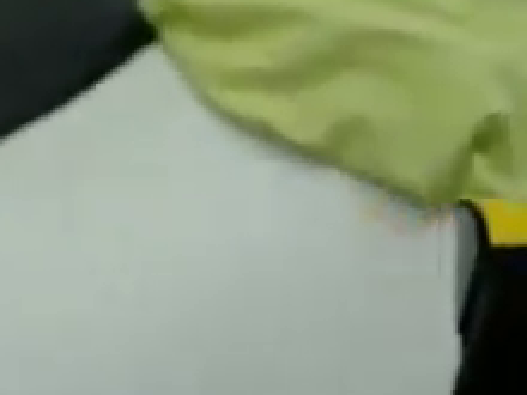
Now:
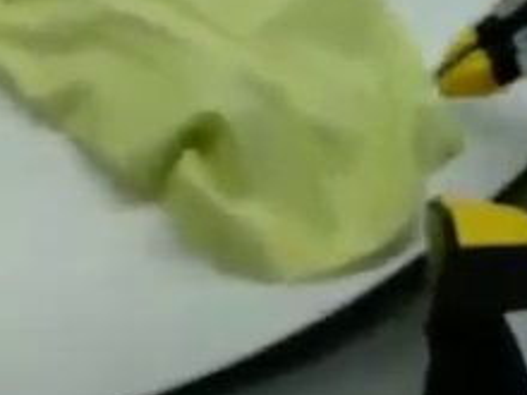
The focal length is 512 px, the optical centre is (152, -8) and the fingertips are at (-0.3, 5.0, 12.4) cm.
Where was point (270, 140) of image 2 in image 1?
[526, 118]
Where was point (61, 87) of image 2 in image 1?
[331, 125]
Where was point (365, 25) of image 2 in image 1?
out of view
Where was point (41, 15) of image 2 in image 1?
[273, 48]
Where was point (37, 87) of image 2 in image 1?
[304, 130]
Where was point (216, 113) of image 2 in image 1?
[498, 112]
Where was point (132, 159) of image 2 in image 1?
[431, 179]
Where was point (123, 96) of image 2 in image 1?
[397, 118]
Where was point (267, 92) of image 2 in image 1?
[507, 69]
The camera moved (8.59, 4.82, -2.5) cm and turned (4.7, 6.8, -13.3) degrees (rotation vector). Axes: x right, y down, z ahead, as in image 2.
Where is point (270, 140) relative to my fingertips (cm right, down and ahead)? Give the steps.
In image 1: (526, 118)
Lens distortion: too large to triangulate
Estimated depth: about 24.5 cm
Right of the camera: about 5.9 cm
Down from the camera: about 7.4 cm
Offset = (right, down, depth) - fingertips = (5.9, 7.4, 24.5) - (-0.3, 5.0, 12.4) = (6.2, 2.4, 12.1) cm
If I closed now, would that point be between the fingertips? no
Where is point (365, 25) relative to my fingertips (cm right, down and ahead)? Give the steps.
In image 1: out of view, so can't triangulate
Estimated depth: about 32.7 cm
Right of the camera: about 14.5 cm
Down from the camera: about 2.2 cm
Offset = (right, down, depth) - fingertips = (14.5, 2.2, 32.7) - (-0.3, 5.0, 12.4) = (14.8, -2.8, 20.3) cm
If I closed now, would that point be between the fingertips? no
